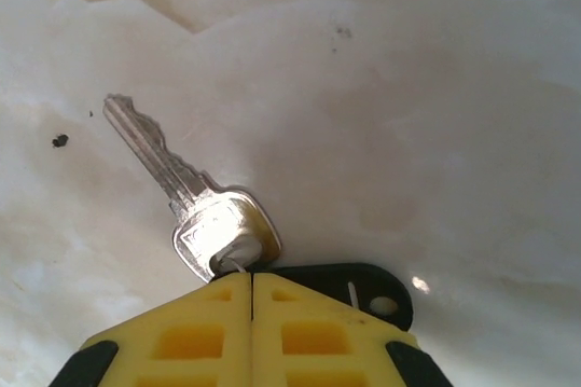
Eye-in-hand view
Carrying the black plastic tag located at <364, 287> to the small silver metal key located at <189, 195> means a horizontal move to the left in the frame.
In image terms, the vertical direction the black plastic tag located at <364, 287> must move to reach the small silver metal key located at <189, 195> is up.
